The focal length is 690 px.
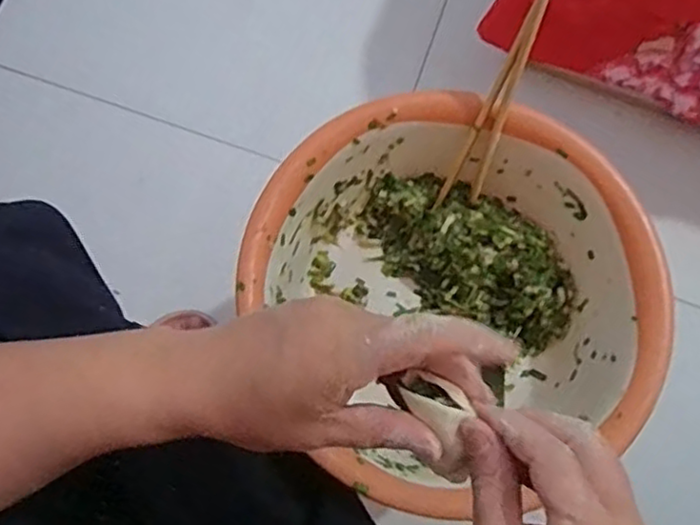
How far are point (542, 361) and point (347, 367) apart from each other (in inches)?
13.04

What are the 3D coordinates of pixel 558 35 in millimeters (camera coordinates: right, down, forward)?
(254, -276, 853)

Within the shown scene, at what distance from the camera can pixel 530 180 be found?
550mm

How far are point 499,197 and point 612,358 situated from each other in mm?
158

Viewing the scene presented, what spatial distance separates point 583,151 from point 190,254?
52.6 cm

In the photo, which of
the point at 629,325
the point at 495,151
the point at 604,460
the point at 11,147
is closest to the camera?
the point at 604,460

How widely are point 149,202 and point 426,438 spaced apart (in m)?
0.660

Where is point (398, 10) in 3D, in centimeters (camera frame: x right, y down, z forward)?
(6.9, -36.4, 99.7)

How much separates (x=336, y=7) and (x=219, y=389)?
81.8 cm

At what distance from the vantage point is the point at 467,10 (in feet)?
3.278

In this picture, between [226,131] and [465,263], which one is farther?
[226,131]

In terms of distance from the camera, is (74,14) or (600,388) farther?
(74,14)

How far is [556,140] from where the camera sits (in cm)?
50.8

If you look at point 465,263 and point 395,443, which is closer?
point 395,443

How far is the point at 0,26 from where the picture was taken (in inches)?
36.42

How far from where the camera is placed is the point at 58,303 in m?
0.439

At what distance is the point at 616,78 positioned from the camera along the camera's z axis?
90.1cm

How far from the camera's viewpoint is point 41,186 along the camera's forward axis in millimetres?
866

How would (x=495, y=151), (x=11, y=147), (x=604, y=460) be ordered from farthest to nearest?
(x=11, y=147) > (x=495, y=151) > (x=604, y=460)

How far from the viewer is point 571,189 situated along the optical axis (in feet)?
1.721

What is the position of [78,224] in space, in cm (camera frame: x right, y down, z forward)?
(-35.0, -4.9, 86.8)

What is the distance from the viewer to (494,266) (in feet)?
1.793

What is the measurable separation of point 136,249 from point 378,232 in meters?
0.407
